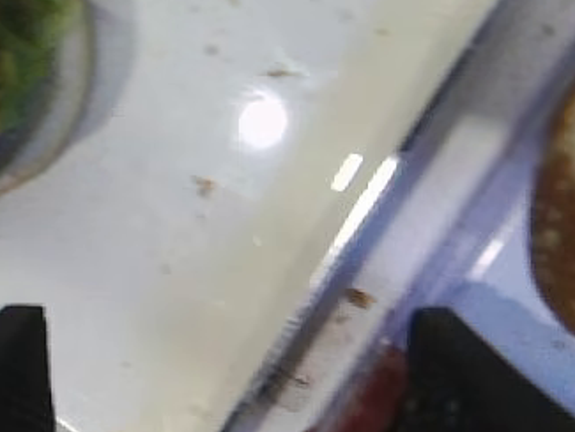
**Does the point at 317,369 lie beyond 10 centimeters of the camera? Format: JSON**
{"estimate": true}

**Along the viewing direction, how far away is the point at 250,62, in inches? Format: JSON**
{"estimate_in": 9.1}

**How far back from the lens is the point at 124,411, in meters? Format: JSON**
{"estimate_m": 0.273}

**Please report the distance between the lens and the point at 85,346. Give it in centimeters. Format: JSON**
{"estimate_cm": 10.3}

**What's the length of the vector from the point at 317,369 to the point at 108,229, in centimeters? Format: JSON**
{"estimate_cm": 7.4}

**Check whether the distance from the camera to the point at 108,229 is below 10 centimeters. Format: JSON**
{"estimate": false}

